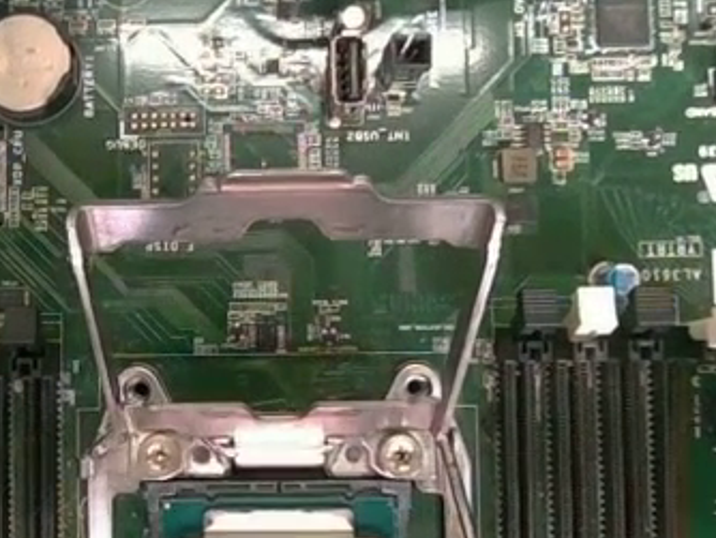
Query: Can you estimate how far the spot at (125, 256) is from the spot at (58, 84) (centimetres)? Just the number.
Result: 3.7
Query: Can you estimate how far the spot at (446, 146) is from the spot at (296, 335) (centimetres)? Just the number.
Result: 4.9
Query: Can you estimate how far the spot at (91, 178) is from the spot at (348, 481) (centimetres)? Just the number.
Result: 7.9
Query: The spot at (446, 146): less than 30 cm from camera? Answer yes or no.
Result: Yes
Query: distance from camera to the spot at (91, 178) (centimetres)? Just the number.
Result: 16.9
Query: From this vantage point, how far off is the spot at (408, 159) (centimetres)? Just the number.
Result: 17.7
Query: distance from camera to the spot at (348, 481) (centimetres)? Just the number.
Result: 16.6
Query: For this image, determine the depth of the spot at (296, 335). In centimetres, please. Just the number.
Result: 17.1
